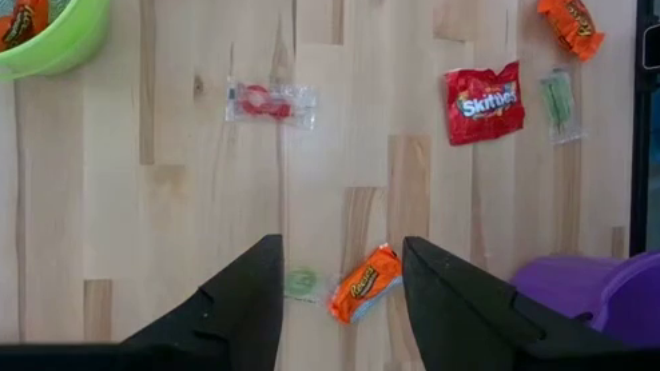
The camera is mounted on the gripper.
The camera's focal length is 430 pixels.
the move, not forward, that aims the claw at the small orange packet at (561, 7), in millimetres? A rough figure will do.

233 to the right, then 70 up

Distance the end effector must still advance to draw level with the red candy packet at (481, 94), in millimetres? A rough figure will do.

309

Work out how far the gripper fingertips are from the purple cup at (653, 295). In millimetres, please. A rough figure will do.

391

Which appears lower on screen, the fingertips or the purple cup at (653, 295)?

the purple cup at (653, 295)

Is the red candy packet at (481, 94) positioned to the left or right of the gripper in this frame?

right

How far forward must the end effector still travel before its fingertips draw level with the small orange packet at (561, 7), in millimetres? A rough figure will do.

345

